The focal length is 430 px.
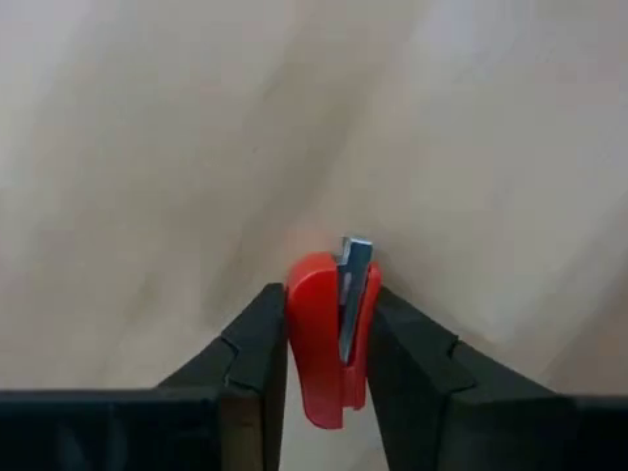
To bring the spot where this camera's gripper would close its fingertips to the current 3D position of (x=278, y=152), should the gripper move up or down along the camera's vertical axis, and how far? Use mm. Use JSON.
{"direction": "up", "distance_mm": 41}

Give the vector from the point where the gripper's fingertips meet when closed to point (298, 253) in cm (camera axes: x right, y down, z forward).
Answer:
(-0.7, -1.5, 0.1)

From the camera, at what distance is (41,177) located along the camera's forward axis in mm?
105

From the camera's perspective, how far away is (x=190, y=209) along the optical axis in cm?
10.8

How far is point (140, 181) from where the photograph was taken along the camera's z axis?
4.20 inches

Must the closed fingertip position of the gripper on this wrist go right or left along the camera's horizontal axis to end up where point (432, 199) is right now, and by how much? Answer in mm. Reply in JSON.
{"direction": "right", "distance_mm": 27}

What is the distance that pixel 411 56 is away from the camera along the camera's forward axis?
10.4cm

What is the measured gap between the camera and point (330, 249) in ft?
0.364

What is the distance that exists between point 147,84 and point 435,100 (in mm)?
71

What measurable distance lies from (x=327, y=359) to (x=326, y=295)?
0.052ft

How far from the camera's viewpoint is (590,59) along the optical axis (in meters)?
0.106

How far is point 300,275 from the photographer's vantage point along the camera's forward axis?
9.7 cm

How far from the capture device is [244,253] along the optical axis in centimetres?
11.0

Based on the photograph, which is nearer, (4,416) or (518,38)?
(4,416)

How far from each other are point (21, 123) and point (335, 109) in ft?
0.262

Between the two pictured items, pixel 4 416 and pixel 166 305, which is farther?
pixel 166 305

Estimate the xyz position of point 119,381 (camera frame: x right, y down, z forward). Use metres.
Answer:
(-0.055, 0.041, 0.115)

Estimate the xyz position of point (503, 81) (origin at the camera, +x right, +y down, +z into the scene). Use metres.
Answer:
(0.046, -0.037, 0.106)

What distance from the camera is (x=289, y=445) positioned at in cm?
12.0

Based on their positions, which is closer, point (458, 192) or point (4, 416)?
point (4, 416)

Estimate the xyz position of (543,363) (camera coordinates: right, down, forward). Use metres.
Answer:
(0.062, 0.035, 0.118)

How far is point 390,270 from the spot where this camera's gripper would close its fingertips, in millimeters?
20

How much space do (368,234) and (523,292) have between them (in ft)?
0.145

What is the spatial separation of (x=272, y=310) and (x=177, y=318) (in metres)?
0.039

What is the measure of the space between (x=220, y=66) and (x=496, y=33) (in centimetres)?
6.7
